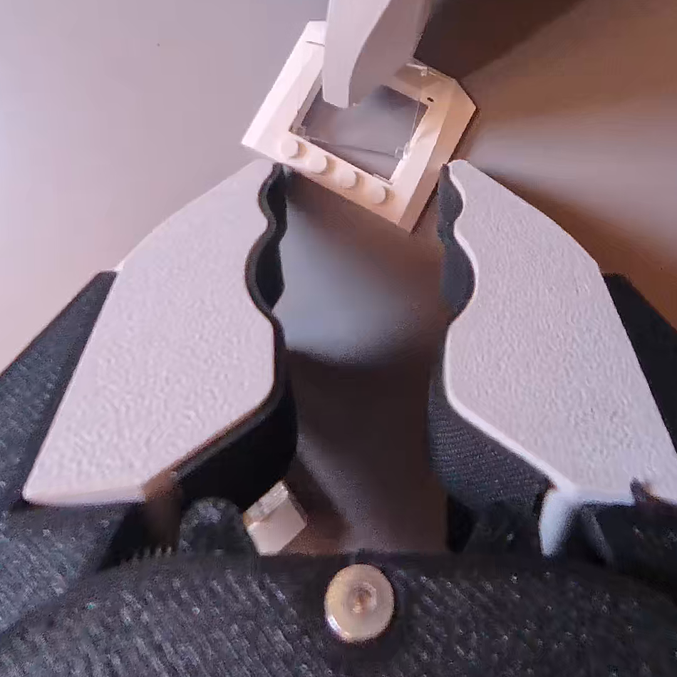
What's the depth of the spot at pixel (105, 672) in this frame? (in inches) Close to 2.1 inches.
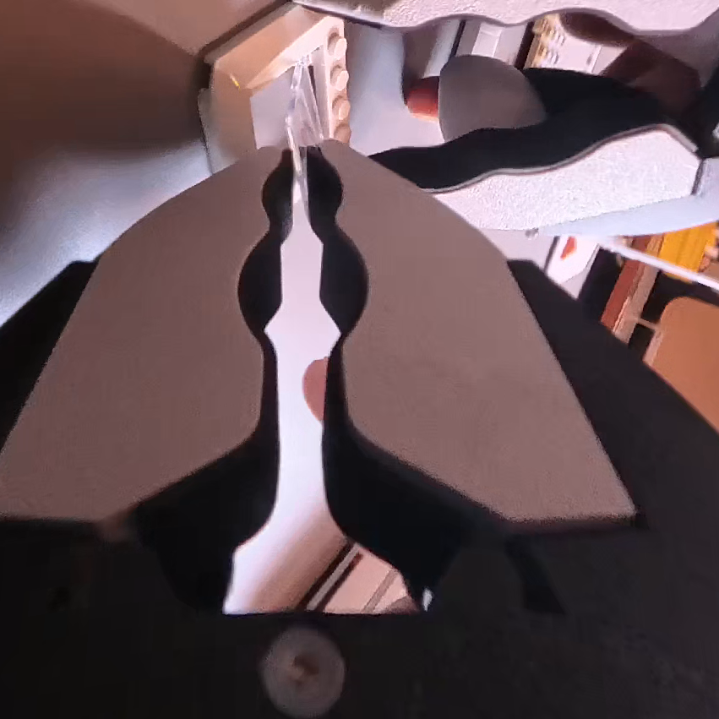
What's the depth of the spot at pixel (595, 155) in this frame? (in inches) Close to 6.2 inches.
